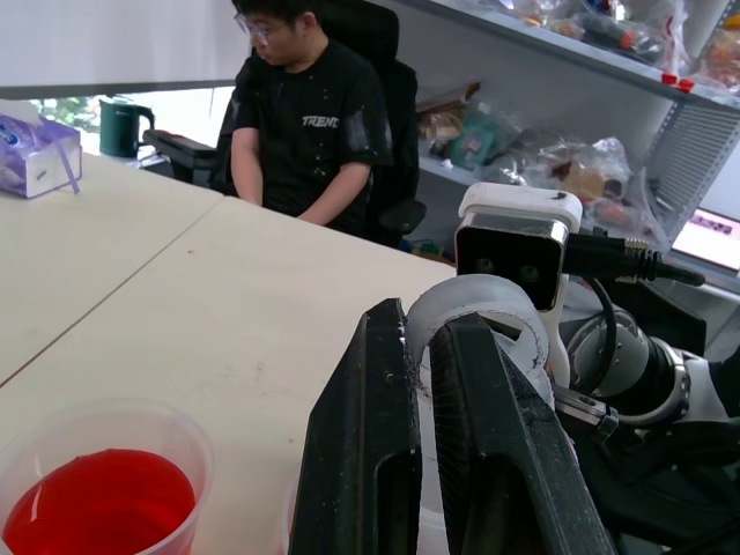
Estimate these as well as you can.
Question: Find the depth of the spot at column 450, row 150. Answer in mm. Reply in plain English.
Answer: The depth at the spot at column 450, row 150 is 1490 millimetres.

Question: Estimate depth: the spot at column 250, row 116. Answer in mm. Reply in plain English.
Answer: The estimated depth of the spot at column 250, row 116 from the camera is 1133 millimetres.

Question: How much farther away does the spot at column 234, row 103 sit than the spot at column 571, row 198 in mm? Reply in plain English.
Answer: In this image, the spot at column 234, row 103 is behind the spot at column 571, row 198 by roughly 988 millimetres.

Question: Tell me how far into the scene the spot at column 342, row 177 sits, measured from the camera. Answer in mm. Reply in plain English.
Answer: The spot at column 342, row 177 has a depth from the camera of 1110 millimetres.

